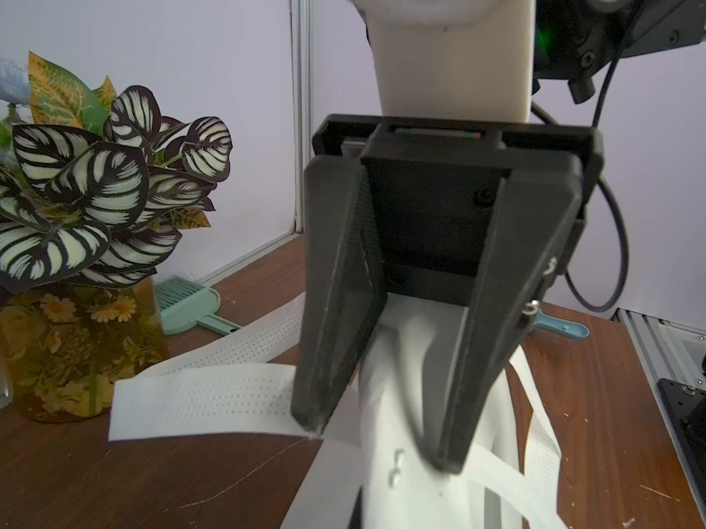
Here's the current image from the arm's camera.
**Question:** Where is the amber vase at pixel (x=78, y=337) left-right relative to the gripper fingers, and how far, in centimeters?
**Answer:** Left 28.6 cm

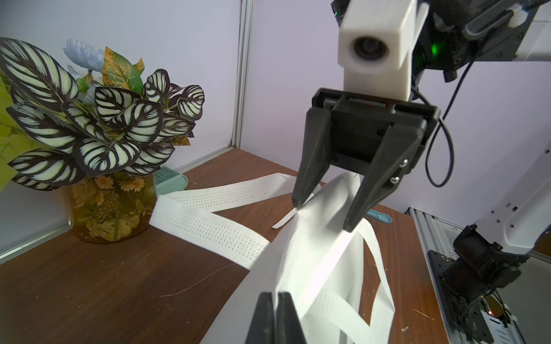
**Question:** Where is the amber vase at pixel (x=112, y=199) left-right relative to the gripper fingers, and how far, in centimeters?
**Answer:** Left 27.7 cm

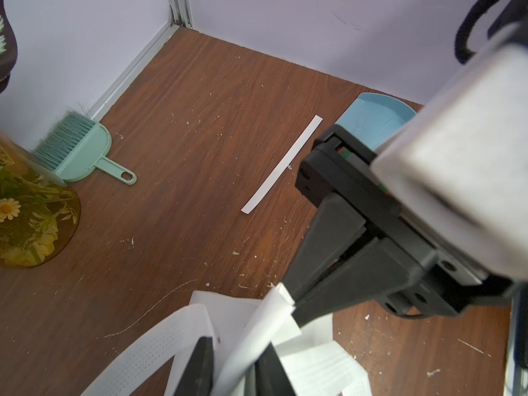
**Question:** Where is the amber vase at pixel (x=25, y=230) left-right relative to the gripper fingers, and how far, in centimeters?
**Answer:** Left 26.4 cm

